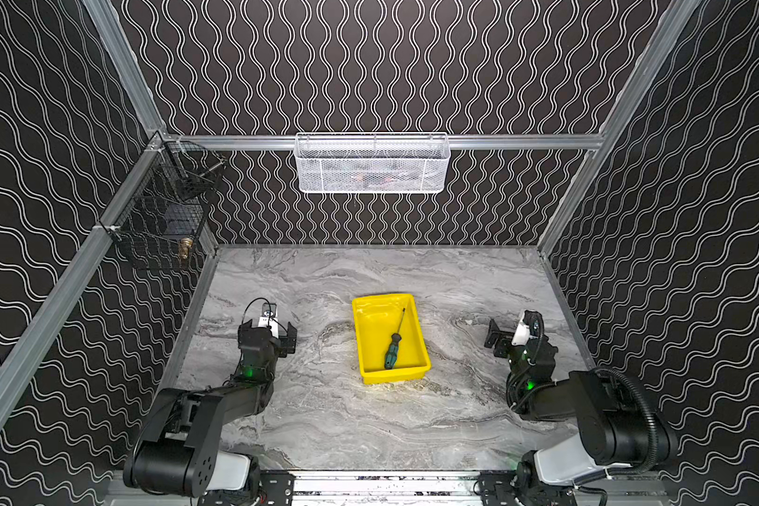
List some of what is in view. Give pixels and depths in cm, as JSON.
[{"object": "green handled screwdriver", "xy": [391, 357], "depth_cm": 92.7}, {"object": "aluminium frame corner post", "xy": [658, 37], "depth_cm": 76.2}, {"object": "aluminium horizontal back rail", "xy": [169, 142], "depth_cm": 92.7}, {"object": "aluminium left corner post", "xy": [105, 18], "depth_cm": 72.2}, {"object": "black wire basket", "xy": [164, 215], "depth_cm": 93.0}, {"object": "aluminium left side rail", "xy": [79, 291], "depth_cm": 63.8}]
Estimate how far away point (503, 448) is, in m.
0.821
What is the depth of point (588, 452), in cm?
49.1
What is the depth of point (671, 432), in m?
0.454
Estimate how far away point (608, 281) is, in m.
0.942
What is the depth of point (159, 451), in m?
0.444
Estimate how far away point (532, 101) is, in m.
0.896
